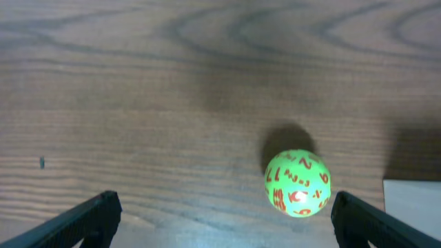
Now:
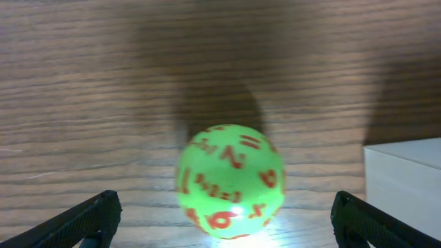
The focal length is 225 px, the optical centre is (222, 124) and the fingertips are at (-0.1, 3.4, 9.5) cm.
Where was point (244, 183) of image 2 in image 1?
[311, 177]
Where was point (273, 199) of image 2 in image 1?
[326, 190]
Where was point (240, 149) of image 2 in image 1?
[309, 159]
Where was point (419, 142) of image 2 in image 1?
[423, 182]
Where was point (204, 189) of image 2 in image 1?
[289, 178]
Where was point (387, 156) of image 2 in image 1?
[400, 187]
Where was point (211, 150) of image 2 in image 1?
[292, 159]
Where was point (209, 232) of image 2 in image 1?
[287, 206]
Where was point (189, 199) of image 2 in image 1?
[279, 184]
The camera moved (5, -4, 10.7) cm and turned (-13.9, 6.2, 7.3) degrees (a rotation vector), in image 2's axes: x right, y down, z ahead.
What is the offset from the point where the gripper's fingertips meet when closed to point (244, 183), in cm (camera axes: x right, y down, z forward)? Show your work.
Match in image 1: (311, 177)
Lens distortion: small
Corrected for the turn = (311, 177) rotated by (13.9, -6.2, -7.3) degrees = (285, 111)
Parallax in y = 111 − 183 = -72 px
Pixels from centre = 111 − 124 = -13 px
Depth = (focal length × move down − pixels from centre × move ahead) ÷ parallax = (225 × (-4) − (-13) × 10.7) ÷ (-72) = (-900 − (-139.1)) ÷ (-72) = -760.9 ÷ (-72) = 10.6 cm
Right of the camera = (x − centre x) × depth ÷ focal length = (244 − 222) × 10.6 ÷ 225 = 1.0 cm
Down from the camera = (y − centre y) × depth ÷ focal length = (183 − 124) × 10.6 ÷ 225 = 2.8 cm
Offset = (right, down, depth) − fingertips = (1.0, 2.8, 10.6) − (-0.1, 3.4, 9.5) = (1.1, -0.6, 1.1) cm
Between the fingers? maybe
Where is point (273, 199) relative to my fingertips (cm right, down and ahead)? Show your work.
Match in image 1: (326, 190)
Lens distortion: small
Corrected for the turn = (326, 190) rotated by (13.9, -6.2, -7.3) degrees = (298, 121)
Parallax in y = 121 − 199 = -78 px
Pixels from centre = 121 − 124 = -3 px
Depth = (focal length × move down − pixels from centre × move ahead) ÷ parallax = (225 × (-4) − (-3) × 10.7) ÷ (-78) = (-900 − (-32.1)) ÷ (-78) = -867.9 ÷ (-78) = 11.1 cm
Right of the camera = (x − centre x) × depth ÷ focal length = (273 − 222) × 11.1 ÷ 225 = 2.5 cm
Down from the camera = (y − centre y) × depth ÷ focal length = (199 − 124) × 11.1 ÷ 225 = 3.7 cm
Offset = (right, down, depth) − fingertips = (2.5, 3.7, 11.1) − (-0.1, 3.4, 9.5) = (2.6, 0.3, 1.6) cm
Between the fingers? maybe
